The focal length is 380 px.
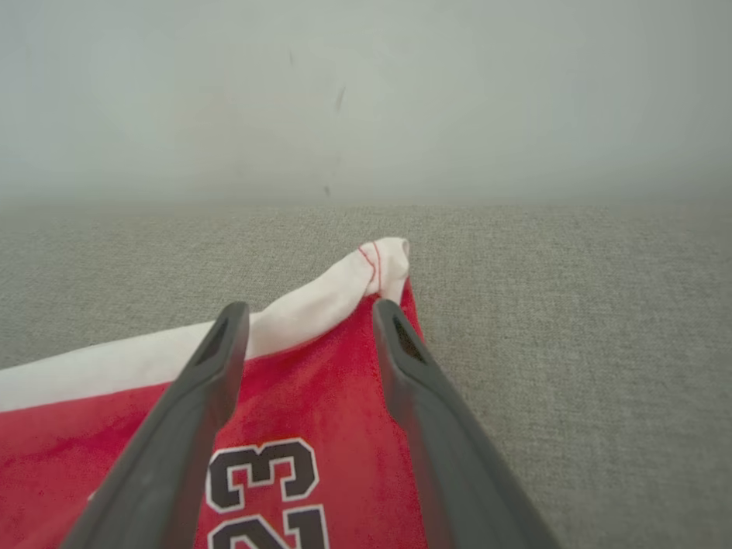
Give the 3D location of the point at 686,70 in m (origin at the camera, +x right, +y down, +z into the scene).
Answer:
(0.204, -0.130, 0.255)

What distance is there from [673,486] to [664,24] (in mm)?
255

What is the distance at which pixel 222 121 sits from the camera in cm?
30.9

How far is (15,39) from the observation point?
0.264 metres

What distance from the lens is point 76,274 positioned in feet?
0.711

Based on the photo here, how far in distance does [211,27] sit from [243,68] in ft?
0.110

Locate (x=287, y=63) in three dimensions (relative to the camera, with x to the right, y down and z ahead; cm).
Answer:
(-5.7, -15.3, 26.9)

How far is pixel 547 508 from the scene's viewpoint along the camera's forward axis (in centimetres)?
12.5

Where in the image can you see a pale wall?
[324, 87]

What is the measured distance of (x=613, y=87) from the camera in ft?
0.877

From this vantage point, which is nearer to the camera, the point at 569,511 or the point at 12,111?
the point at 569,511

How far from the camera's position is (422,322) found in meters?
0.183

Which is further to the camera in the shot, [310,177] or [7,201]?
[7,201]

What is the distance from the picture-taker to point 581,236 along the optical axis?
0.226 m

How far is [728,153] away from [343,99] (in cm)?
28.3

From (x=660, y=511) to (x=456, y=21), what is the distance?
0.266 metres

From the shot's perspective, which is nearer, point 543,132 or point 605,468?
point 605,468

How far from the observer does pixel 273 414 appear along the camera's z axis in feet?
0.443
